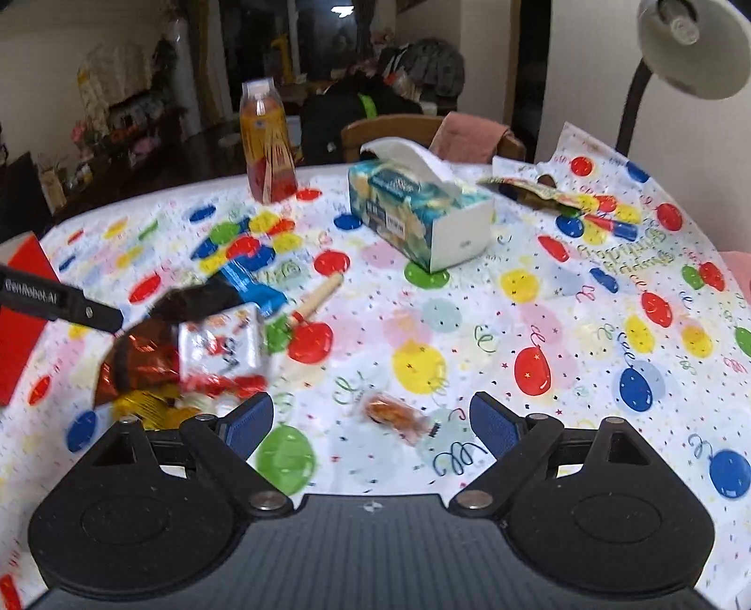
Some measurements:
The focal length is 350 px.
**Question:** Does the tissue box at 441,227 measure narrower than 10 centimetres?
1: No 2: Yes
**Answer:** 2

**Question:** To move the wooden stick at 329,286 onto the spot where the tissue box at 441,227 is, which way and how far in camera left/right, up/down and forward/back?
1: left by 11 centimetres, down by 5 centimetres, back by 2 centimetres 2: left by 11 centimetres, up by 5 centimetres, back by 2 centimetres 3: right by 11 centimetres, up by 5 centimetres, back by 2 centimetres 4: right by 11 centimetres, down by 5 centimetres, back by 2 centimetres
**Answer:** 3

